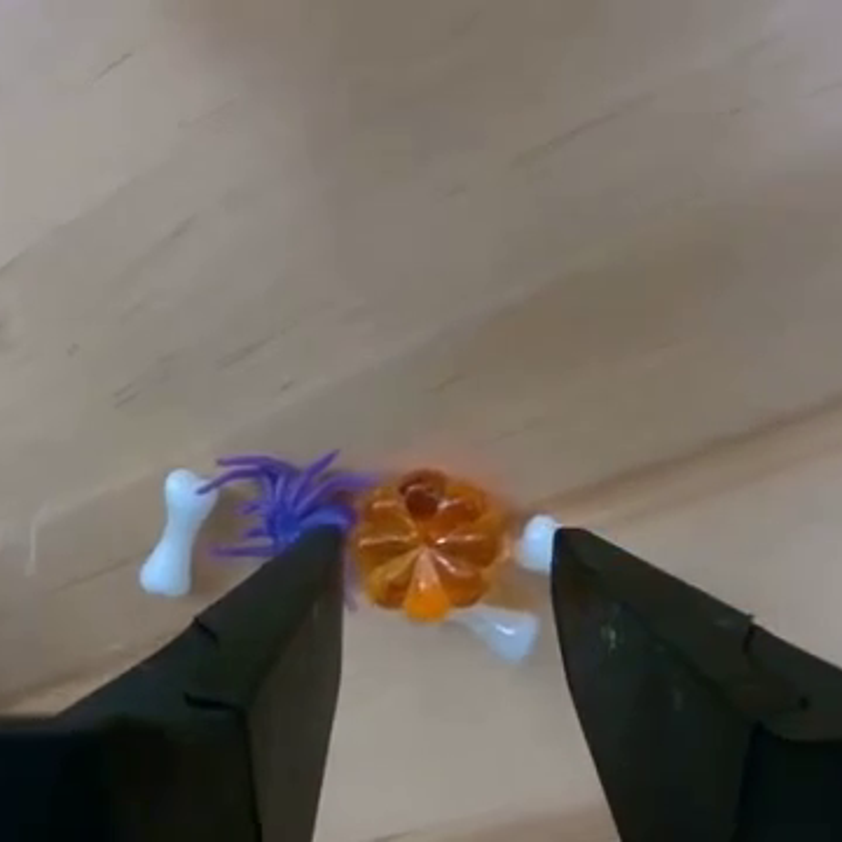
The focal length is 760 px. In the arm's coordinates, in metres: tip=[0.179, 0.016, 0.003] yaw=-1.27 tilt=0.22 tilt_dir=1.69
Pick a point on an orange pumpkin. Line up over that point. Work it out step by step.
Orange pumpkin: at (424, 541)
Spot straight below the gripper: (458, 535)
Gap right in the picture ≈ -0.004 m
Gap up in the picture ≈ -0.001 m
Picture right, in the arm's axes = (cos(yaw), sin(yaw)) = (cos(-1.27), sin(-1.27)) = (0.296, -0.955)
Picture up, in the arm's axes = (-sin(yaw), cos(yaw)) = (0.955, 0.296)
Move = gap right × picture right + gap up × picture up = -0.004 × (0.296, -0.955) + (-0.001) × (0.955, 0.296) = (-0.002, 0.004) m
Target = tip + move = (0.179, 0.016) + (-0.002, 0.004) = (0.177, 0.020) m
Length of the move = √((-0.002)² + 0.004²) = 0.004 m
Already lined up (within 0.02 m)? 0.004 < 0.02, so yes
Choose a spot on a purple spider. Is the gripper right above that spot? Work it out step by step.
Purple spider: at (281, 497)
Spot straight below the gripper: (458, 535)
Gap right in the picture ≈ -0.033 m
Gap up in the picture ≈ 0.000 m
Picture right, in the arm's axes = (cos(yaw), sin(yaw)) = (cos(-1.27), sin(-1.27)) = (0.296, -0.955)
Picture up, in the arm's axes = (-sin(yaw), cos(yaw)) = (0.955, 0.296)
Move = gap right × picture right + gap up × picture up = -0.033 × (0.296, -0.955) + 0.000 × (0.955, 0.296) = (-0.010, 0.032) m
Target = tip + move = (0.179, 0.016) + (-0.010, 0.032) = (0.169, 0.048) m
Length of the move = √((-0.010)² + 0.032²) = 0.034 m
Lined up (within 0.02 m)? 0.034 ≥ 0.02, so no
